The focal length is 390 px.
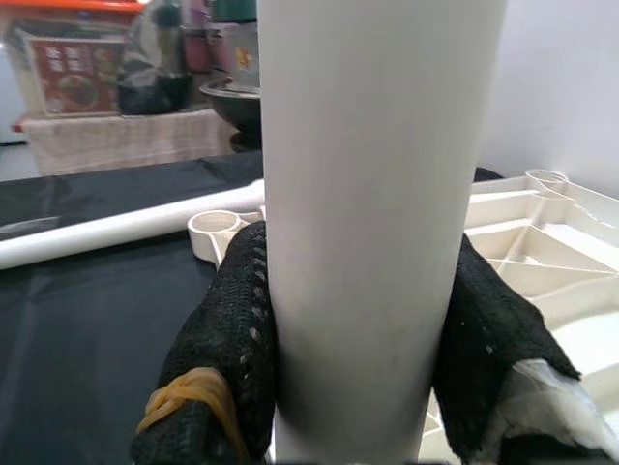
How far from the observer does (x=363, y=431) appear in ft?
0.23

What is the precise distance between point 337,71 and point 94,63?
44.46 inches

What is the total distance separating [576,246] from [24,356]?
0.54 meters

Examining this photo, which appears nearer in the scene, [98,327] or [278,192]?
[278,192]

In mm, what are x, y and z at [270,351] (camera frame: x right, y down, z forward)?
(-7, 21, 65)

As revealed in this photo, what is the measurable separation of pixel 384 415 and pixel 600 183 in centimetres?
61.3

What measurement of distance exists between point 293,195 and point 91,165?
43.89 inches

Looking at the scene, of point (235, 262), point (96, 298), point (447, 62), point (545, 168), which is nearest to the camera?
point (447, 62)

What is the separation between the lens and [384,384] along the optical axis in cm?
6.5

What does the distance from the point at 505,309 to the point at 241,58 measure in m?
0.98

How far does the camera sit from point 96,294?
35.8 cm

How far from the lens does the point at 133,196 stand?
53.8 centimetres

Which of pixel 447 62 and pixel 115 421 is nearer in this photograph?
pixel 447 62

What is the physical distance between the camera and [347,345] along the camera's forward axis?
6.1 cm

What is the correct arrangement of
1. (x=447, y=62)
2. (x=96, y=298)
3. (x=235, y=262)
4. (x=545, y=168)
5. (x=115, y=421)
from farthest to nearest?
(x=545, y=168), (x=96, y=298), (x=115, y=421), (x=235, y=262), (x=447, y=62)

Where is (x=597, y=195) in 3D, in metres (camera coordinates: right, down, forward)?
(0.367, -0.037, 0.497)

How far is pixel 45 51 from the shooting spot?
0.92 metres

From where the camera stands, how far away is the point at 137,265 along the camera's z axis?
0.40 metres

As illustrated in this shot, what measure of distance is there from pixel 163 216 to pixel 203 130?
739 millimetres

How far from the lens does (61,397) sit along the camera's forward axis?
0.858ft

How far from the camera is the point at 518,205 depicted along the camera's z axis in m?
0.47

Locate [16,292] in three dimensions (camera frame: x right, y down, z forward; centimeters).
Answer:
(-27.4, 6.3, 35.8)
